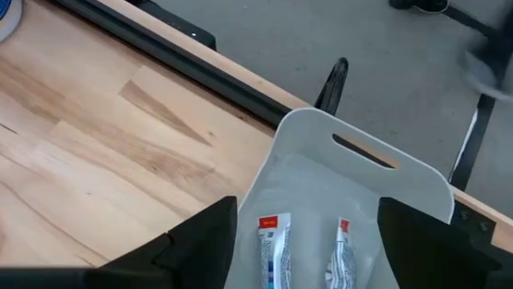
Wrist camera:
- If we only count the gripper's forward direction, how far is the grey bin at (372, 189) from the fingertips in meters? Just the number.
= 0.163
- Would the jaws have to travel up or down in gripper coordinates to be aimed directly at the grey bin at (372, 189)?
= down
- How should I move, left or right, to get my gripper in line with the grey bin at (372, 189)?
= right
